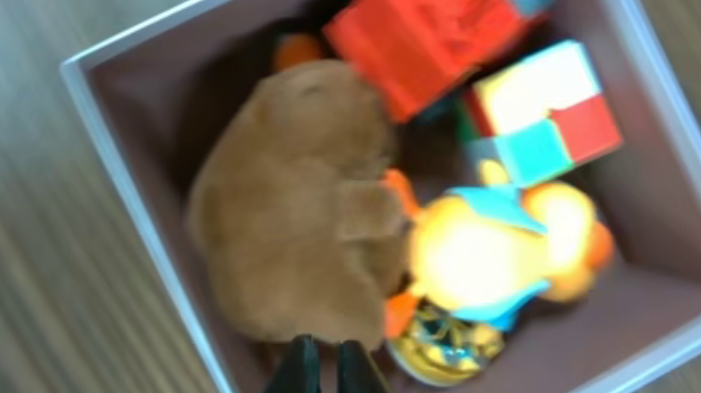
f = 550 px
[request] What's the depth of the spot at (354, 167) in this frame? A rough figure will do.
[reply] 21 cm
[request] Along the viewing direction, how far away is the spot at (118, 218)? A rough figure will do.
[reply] 27 cm
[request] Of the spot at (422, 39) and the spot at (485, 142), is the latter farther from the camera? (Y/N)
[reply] Y
